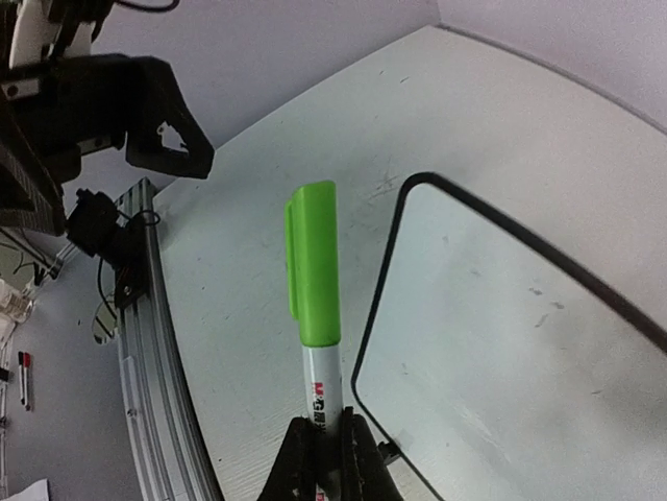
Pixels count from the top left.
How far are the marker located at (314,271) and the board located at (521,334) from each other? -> 11.2cm
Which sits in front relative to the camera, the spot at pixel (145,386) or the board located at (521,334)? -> The board located at (521,334)
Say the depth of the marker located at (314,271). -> 8.7cm
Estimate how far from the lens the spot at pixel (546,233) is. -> 32.8cm
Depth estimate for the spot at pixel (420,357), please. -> 20.9cm
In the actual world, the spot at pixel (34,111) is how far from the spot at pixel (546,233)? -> 43.2cm
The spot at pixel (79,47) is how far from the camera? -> 14.6cm
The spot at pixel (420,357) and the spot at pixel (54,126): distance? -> 25.1cm
